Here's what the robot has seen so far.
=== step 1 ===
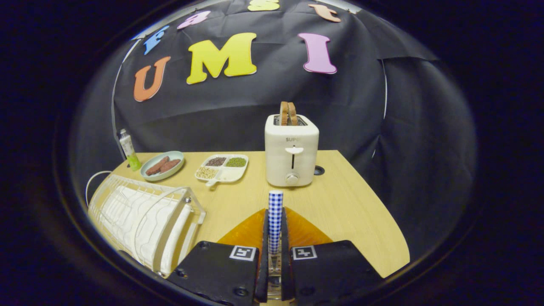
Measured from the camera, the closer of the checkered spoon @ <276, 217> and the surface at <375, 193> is the checkered spoon @ <276, 217>.
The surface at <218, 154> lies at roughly 509 mm from the camera.
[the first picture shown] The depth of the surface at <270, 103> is 555 mm.
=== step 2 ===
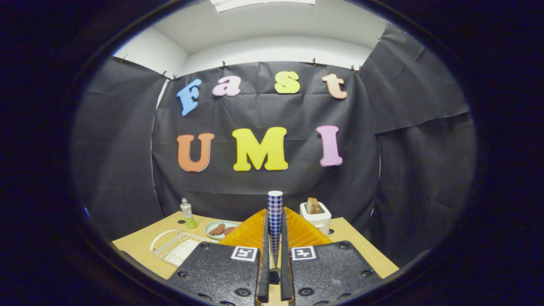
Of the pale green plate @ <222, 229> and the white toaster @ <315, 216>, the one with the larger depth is the pale green plate.
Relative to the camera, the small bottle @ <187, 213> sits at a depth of 554 mm.
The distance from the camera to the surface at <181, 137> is 832 mm.
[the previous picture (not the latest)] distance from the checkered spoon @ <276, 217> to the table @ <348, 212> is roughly 237 mm
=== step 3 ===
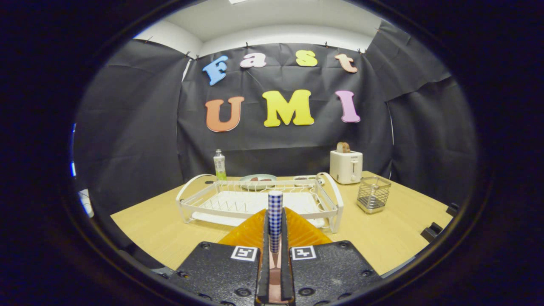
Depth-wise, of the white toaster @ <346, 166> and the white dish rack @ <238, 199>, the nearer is the white dish rack.
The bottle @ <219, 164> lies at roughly 660 mm from the camera.
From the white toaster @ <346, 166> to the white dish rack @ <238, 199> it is 493 mm.
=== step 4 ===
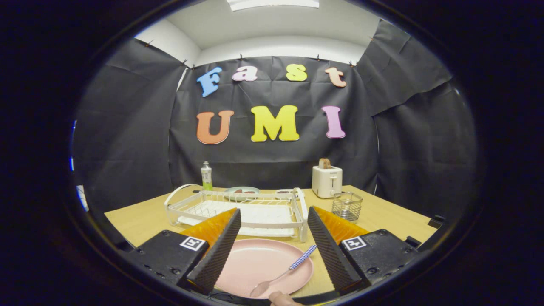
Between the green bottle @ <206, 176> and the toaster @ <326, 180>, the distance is 622 mm.
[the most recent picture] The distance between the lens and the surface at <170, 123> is 868 mm.
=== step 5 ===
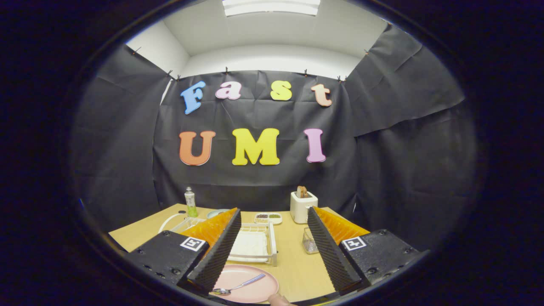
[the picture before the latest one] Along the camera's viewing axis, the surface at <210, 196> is 605 mm out.
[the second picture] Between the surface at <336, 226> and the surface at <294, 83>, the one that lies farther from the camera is the surface at <294, 83>.
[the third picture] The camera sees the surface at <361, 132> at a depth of 891 mm.
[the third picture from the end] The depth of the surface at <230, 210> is 373 mm.
